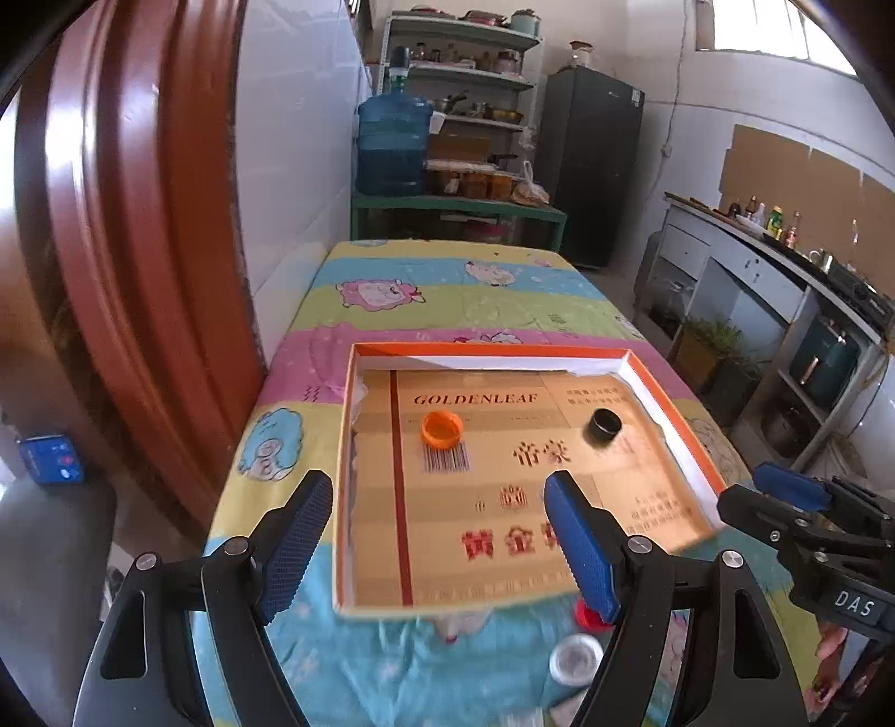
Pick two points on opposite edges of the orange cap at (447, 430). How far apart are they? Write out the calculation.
Physical size ~ 3.2 cm
Edges: (421, 430), (462, 430)
Size in the image = 462 - 421 = 41 px
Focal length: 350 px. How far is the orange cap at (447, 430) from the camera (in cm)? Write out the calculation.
Distance = focal length * physical size / size in the image = 350 * 3.2 / 41 = 27.3 cm
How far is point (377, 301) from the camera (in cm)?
44.8
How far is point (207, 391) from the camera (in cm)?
22.6
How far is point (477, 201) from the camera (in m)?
1.129
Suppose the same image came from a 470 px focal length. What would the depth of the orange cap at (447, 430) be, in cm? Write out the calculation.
Distance = focal length * physical size / size in the image = 470 * 3.2 / 41 = 36.7 cm
